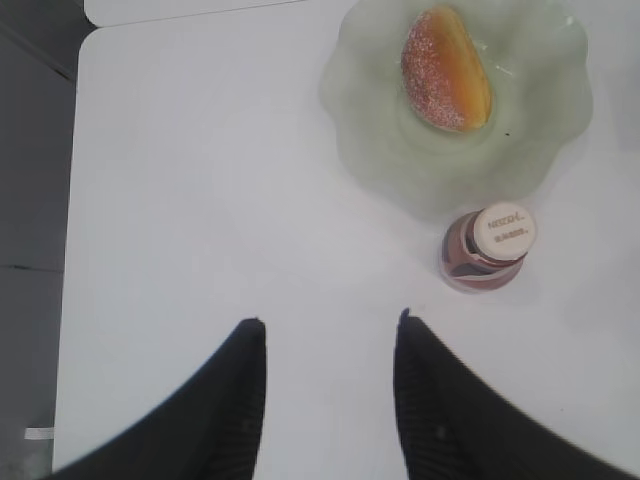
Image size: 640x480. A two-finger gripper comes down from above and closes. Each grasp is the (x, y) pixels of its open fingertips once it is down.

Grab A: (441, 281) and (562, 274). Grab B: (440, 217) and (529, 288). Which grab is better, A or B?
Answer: B

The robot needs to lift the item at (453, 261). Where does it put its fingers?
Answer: [[453, 214], [519, 280]]

